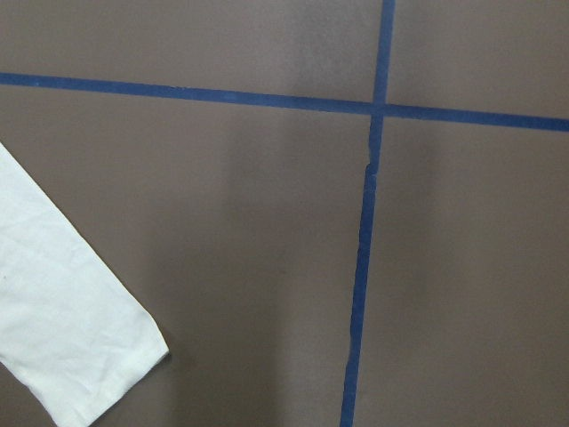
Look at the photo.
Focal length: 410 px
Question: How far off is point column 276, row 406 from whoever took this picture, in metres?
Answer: 0.330 m

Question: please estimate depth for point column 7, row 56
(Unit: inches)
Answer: 13.9 in

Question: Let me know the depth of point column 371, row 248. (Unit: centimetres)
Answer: 32.9 cm

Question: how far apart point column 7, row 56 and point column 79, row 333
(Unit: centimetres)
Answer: 24.4 cm

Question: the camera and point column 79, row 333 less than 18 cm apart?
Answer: nope

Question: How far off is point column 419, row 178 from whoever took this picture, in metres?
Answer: 0.327 m

